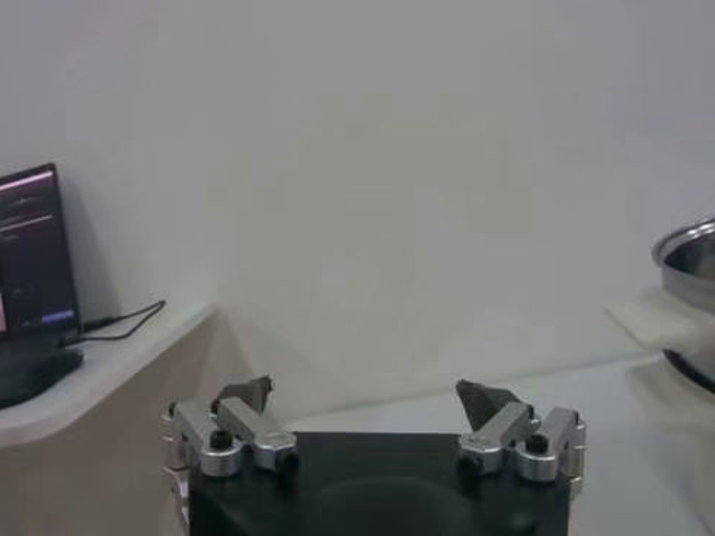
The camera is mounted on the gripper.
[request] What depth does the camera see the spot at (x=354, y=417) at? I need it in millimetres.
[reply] About 682 mm.
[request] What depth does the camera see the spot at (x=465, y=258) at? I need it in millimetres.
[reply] About 658 mm.
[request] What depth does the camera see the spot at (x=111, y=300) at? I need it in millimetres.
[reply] About 718 mm.
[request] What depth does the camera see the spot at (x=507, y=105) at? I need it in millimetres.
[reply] About 618 mm.
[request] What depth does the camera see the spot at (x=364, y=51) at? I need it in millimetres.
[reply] About 623 mm.
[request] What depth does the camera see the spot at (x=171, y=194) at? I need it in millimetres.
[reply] About 681 mm.
